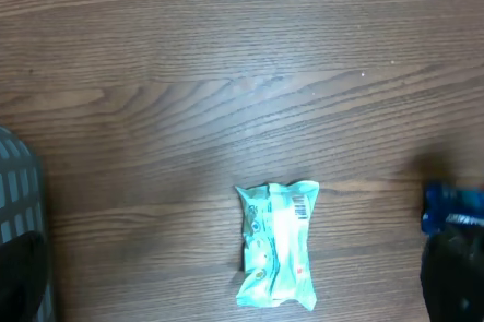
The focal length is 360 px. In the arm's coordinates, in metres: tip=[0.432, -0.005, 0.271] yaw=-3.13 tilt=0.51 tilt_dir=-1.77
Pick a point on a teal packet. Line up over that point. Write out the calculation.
Teal packet: pixel (278, 205)
Going straight down, the gripper lands at: (197, 168)
Error right in the picture ≈ 0.080 m
Error up in the picture ≈ -0.035 m
Picture right, in the arm's axes = (cos(yaw), sin(yaw)) = (cos(-3.13), sin(-3.13)) = (-1.000, -0.012)
Picture up, in the arm's axes = (-sin(yaw), cos(yaw)) = (0.012, -1.000)
Move = error right × picture right + error up × picture up = 0.080 × (-1.000, -0.012) + (-0.035) × (0.012, -1.000) = (-0.080, 0.034) m
Goal = tip + move = (0.432, -0.005) + (-0.080, 0.034) = (0.352, 0.029) m
Distance to move = √((-0.080)² + 0.034²) = 0.087 m
Already lined up (within 0.02 m)? 0.087 ≥ 0.02, so no
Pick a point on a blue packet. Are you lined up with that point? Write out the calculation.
Blue packet: pixel (460, 207)
Going straight down, the gripper lands at: (197, 168)
Error right in the picture ≈ 0.268 m
Error up in the picture ≈ -0.037 m
Picture right, in the arm's axes = (cos(yaw), sin(yaw)) = (cos(-3.13), sin(-3.13)) = (-1.000, -0.012)
Picture up, in the arm's axes = (-sin(yaw), cos(yaw)) = (0.012, -1.000)
Move = error right × picture right + error up × picture up = 0.268 × (-1.000, -0.012) + (-0.037) × (0.012, -1.000) = (-0.268, 0.034) m
Goal = tip + move = (0.432, -0.005) + (-0.268, 0.034) = (0.164, 0.029) m
Distance to move = √((-0.268)² + 0.034²) = 0.270 m
Lined up (within 0.02 m)? 0.270 ≥ 0.02, so no
